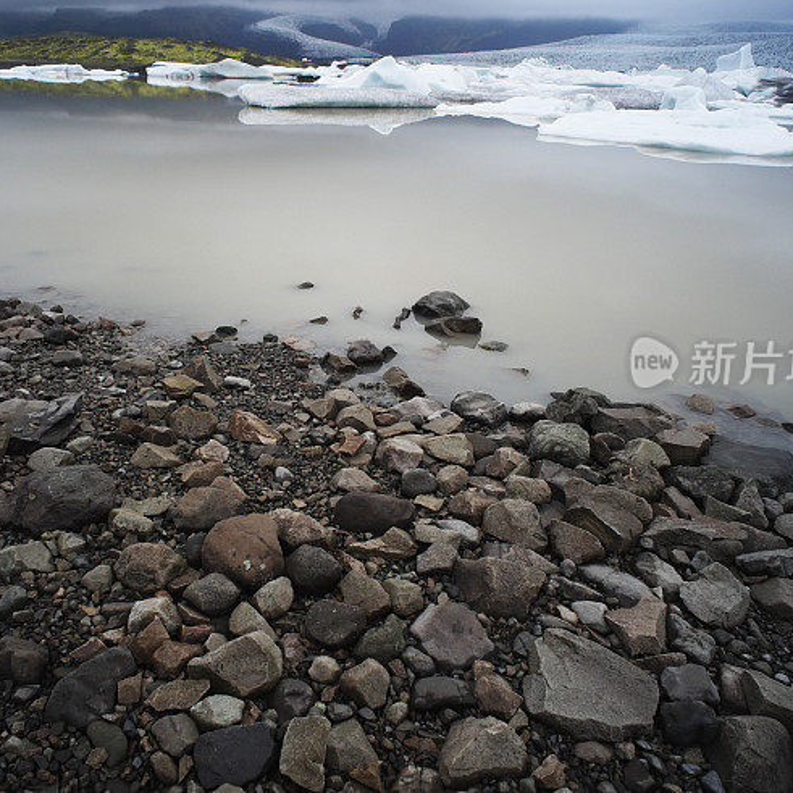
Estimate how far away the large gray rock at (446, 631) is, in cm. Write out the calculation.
Edges: (430, 604), (484, 658)
Real size ≈ 23.6 cm
Apparent size = √((484 - 430)² + (658 - 604)²) = 76 px
Focal length ≈ 640 px
Depth = focal length × real size / apparent size = 640 × 23.6 / 76 = 198.7 cm
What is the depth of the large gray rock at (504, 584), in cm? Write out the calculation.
Edges: (452, 575), (541, 589)
Real size ≈ 30.3 cm
Apparent size = √((541 - 452)² + (589 - 575)²) = 90 px
Depth = focal length × real size / apparent size = 640 × 30.3 / 90 = 215.5 cm
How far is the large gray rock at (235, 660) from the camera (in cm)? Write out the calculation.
Edges: (188, 677), (273, 640)
Real size ≈ 25.9 cm
Apparent size = √((273 - 188)² + (677 - 640)²) = 93 px
Depth = focal length × real size / apparent size = 640 × 25.9 / 93 = 178.2 cm
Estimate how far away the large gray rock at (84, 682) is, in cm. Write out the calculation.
Edges: (45, 719), (136, 663)
Real size ≈ 28.4 cm
Apparent size = √((136 - 45)² + (719 - 663)²) = 107 px
Depth = focal length × real size / apparent size = 640 × 28.4 / 107 = 169.9 cm
